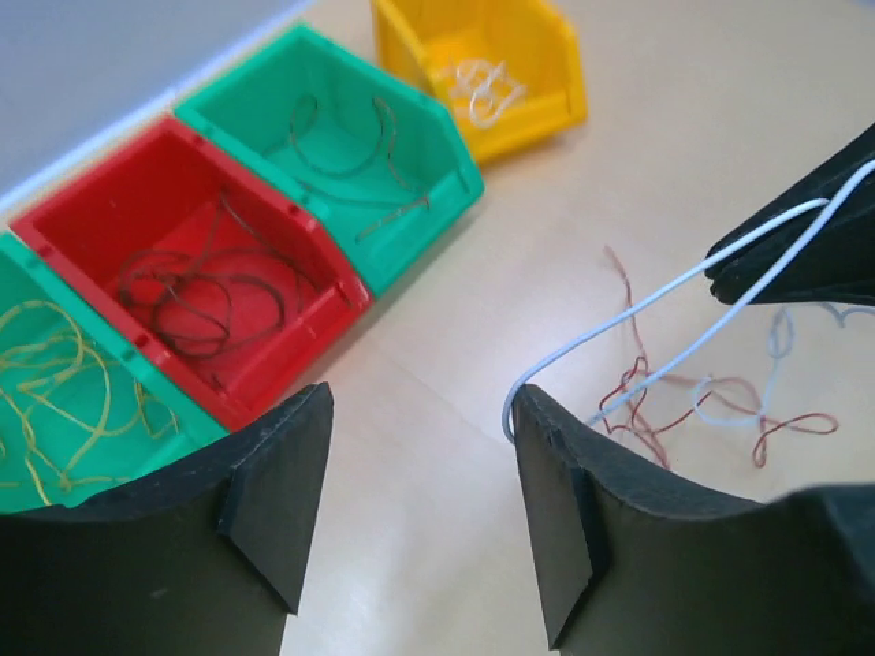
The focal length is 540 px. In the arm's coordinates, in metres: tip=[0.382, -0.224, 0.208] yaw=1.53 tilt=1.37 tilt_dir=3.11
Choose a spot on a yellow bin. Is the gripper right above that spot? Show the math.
Yellow bin: pixel (499, 60)
Spot straight below the gripper: (437, 510)
Offset right in the image ~ 0.056 m
Offset up in the image ~ 0.390 m
Image right, in the arm's axes = (cos(yaw), sin(yaw)) = (cos(1.53), sin(1.53)) = (0.041, 0.999)
Image up, in the arm's axes = (-sin(yaw), cos(yaw)) = (-0.999, 0.041)
Move = offset right * image right + offset up * image up = 0.056 * (0.041, 0.999) + 0.390 * (-0.999, 0.041) = (-0.387, 0.072) m
New position = tip + move = (0.382, -0.224) + (-0.387, 0.072) = (-0.005, -0.152) m
Length of the move = sqrt((-0.387)**2 + 0.072**2) = 0.394 m
Lined up (within 0.02 m)? 0.394 >= 0.02, so no
